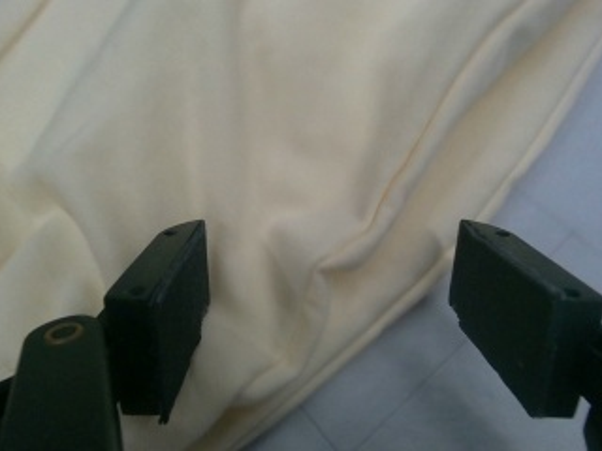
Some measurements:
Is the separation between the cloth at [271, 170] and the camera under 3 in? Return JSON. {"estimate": false}
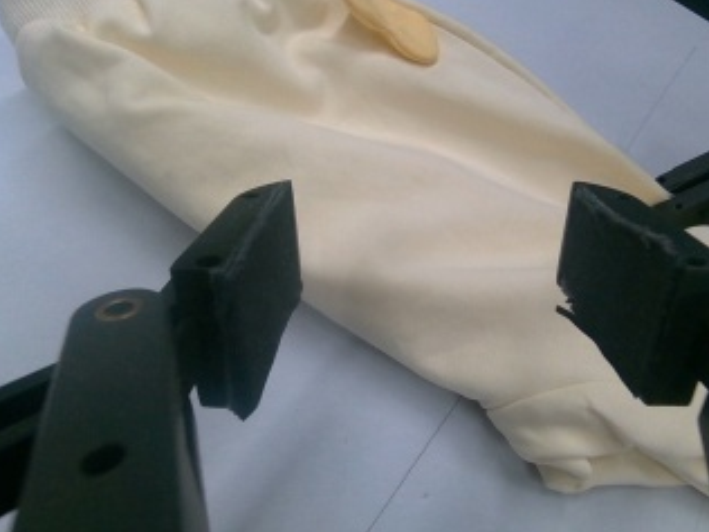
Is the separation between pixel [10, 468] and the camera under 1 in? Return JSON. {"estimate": false}
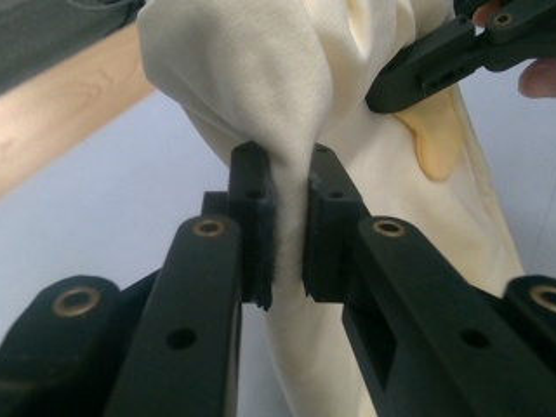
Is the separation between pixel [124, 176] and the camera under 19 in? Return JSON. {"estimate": true}
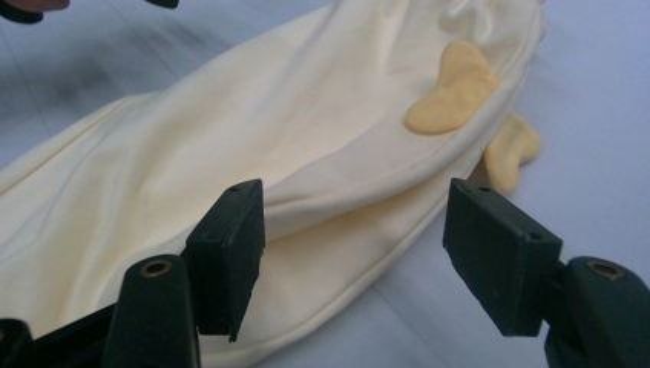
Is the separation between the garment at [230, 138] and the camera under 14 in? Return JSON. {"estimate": true}
